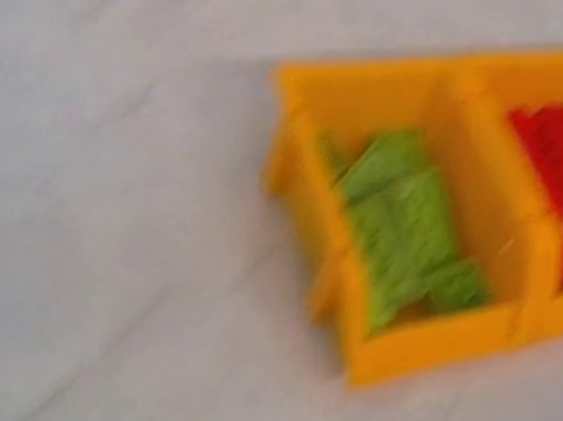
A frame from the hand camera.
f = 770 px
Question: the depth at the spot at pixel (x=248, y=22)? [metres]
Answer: Around 0.573 m.

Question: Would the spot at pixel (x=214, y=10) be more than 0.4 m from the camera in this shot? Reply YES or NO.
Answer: YES.

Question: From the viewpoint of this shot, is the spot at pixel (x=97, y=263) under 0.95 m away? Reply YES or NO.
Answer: YES.

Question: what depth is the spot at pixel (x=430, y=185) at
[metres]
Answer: Around 0.489 m.

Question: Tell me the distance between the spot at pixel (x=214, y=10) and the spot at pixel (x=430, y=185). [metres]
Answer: Around 0.205 m.

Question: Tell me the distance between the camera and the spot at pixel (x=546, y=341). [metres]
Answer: Around 0.469 m.

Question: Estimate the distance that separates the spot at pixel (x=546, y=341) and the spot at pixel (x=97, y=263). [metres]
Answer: Around 0.276 m.

